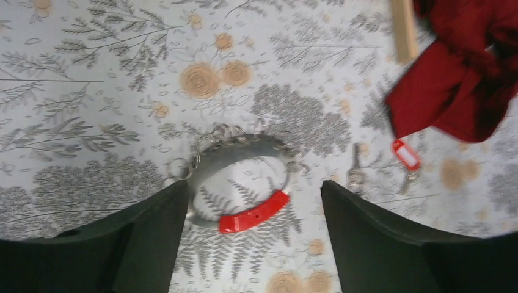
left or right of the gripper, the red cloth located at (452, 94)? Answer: Right.
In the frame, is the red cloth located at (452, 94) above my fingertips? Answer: Yes.
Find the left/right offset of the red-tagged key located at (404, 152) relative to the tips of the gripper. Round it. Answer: Right: 19 cm.
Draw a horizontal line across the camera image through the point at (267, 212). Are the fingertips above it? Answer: Yes.
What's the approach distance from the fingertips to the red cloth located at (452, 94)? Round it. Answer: About 22 cm.
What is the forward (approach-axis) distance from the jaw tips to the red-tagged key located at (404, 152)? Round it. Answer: About 14 cm.
